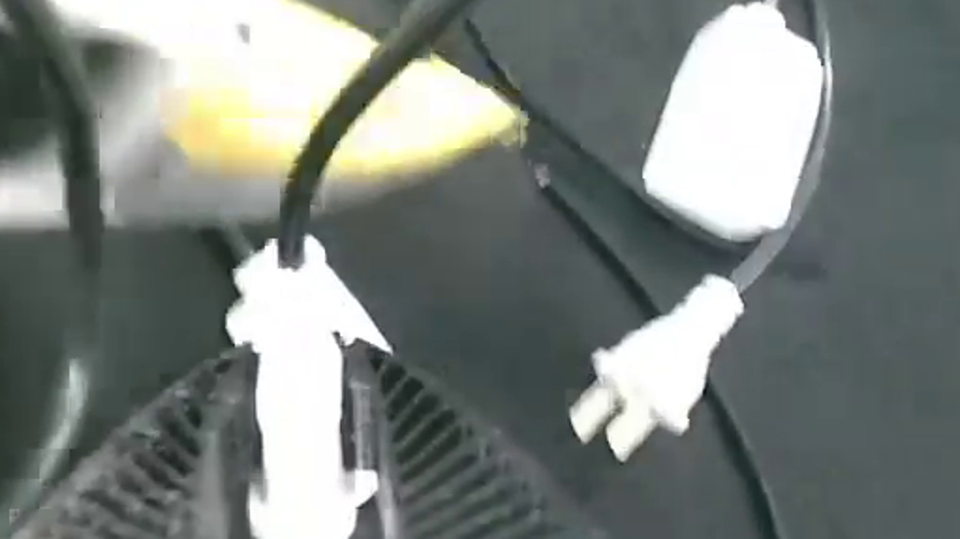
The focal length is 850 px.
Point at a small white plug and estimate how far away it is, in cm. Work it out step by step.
Pixel: (652, 376)
Edge pixels: (613, 451), (683, 299)
Apparent span = sqrt((683 - 613)^2 + (451 - 299)^2) = 167 px
Real span ≈ 4.2 cm
Depth = focal length * real span / apparent span = 850 * 4.2 / 167 = 21.4 cm
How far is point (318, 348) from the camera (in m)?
0.129
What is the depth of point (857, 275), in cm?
23.2
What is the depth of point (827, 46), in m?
0.235
